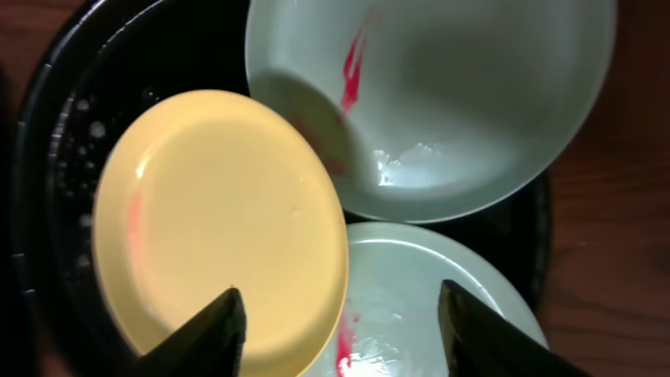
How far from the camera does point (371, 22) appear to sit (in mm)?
210

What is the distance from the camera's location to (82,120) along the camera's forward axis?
9.62 inches

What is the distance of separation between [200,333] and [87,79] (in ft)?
0.826

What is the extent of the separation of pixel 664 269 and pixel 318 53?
0.257m

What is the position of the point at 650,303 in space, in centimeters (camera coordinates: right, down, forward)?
(20.4, 7.4, 21.6)

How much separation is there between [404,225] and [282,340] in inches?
3.99

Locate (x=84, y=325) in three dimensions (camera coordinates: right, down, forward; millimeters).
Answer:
(-191, 106, 259)

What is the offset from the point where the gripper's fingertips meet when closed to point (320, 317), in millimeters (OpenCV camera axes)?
(-6, 38, 94)

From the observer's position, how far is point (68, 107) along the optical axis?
0.800 ft

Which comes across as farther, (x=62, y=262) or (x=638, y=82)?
(x=62, y=262)

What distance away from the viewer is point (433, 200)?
218 millimetres

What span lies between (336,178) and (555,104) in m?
0.136

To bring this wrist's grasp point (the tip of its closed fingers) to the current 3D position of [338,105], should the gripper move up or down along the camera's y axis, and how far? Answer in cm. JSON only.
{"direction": "up", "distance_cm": 8.8}

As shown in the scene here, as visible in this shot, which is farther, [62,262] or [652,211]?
[62,262]

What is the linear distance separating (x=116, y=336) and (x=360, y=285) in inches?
7.57

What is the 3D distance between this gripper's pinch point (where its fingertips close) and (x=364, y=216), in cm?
12.6

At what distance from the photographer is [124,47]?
0.235m

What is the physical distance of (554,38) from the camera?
0.631ft

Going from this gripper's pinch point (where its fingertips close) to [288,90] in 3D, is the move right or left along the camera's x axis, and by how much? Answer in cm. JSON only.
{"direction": "left", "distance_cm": 2.8}

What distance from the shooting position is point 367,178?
221 mm

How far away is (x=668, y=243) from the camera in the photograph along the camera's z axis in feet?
0.691

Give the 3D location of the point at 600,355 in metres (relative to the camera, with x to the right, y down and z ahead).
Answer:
(0.177, 0.111, 0.222)

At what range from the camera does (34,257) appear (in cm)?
25.0

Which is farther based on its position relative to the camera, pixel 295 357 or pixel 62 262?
pixel 62 262

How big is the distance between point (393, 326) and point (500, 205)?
107mm
